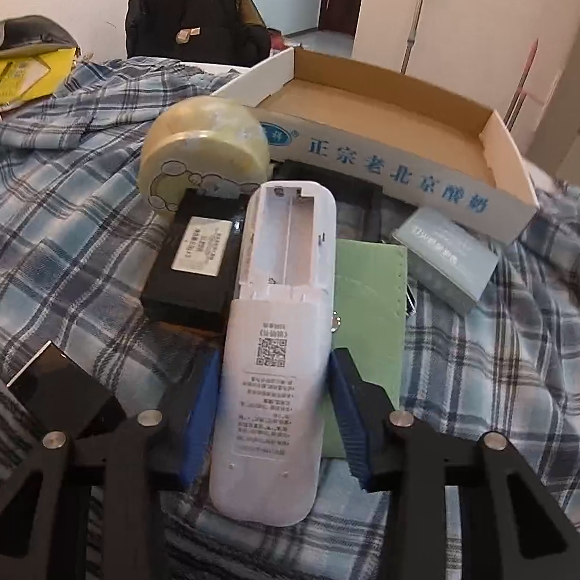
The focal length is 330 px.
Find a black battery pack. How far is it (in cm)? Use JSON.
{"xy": [197, 257], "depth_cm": 13.7}
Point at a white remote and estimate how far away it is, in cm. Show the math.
Location: (282, 289)
Edges: (225, 346), (328, 356)
Apparent size = sqrt((328 - 225)^2 + (356 - 346)^2) = 103 px
Real size: about 3.6 cm
Distance = focal length * real size / apparent size = 330 * 3.6 / 103 = 11.5 cm
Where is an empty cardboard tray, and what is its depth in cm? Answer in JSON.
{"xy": [378, 97], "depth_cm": 31.3}
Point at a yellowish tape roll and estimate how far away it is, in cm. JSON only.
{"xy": [207, 156], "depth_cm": 14.5}
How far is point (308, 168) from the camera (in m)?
0.214
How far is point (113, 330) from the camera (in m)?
0.148
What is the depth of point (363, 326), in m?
0.133
